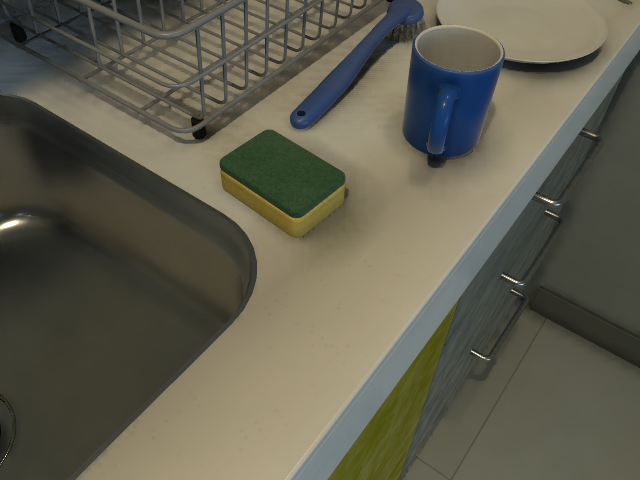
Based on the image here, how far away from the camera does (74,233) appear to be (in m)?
0.708

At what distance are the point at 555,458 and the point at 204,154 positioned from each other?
1.105 m

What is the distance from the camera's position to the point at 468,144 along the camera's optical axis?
56.8 centimetres

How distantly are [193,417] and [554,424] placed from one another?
1175 mm

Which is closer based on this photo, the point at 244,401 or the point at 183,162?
the point at 244,401

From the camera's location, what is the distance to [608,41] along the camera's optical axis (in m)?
0.727

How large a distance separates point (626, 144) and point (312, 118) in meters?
0.814

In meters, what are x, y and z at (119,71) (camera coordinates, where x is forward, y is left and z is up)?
(0.659, 0.217, 0.183)

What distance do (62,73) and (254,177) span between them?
0.971 ft

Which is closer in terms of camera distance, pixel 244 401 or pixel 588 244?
pixel 244 401

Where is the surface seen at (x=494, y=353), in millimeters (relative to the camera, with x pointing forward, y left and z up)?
(1136, -326, -212)

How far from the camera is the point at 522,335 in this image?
1514mm

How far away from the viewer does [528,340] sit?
1504 millimetres

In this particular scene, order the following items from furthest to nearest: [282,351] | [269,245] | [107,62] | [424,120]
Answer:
1. [107,62]
2. [424,120]
3. [269,245]
4. [282,351]

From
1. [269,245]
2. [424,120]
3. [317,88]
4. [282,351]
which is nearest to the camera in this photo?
[282,351]

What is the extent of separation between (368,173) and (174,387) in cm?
26.2

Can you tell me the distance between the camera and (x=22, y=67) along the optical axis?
0.659 meters

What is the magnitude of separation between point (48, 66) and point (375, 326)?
1.548ft

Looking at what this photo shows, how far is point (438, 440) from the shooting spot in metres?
1.327

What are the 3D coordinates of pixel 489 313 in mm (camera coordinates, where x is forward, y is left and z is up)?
(1096, -306, -132)

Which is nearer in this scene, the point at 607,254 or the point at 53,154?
the point at 53,154

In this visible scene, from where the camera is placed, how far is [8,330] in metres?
0.629

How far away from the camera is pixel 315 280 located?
1.560 ft
